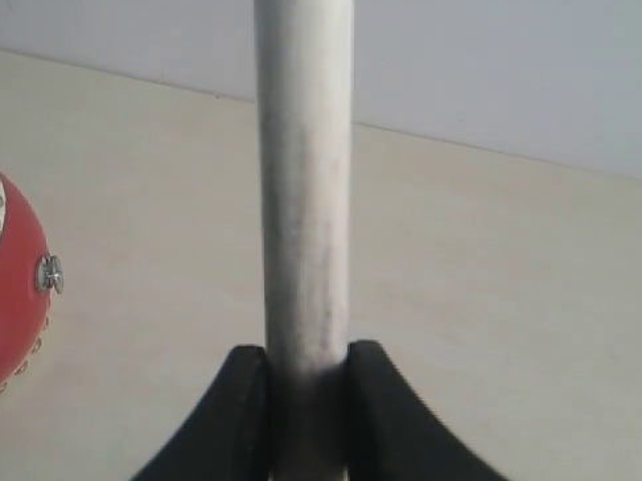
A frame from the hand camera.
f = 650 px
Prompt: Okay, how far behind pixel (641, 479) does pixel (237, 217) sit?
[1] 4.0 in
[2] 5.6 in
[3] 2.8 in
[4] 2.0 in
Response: 3

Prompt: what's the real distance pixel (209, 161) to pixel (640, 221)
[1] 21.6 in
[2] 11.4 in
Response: 2

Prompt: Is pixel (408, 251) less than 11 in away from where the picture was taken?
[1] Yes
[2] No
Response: 2

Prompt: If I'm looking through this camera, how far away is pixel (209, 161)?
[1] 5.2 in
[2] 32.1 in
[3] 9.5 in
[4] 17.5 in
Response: 4

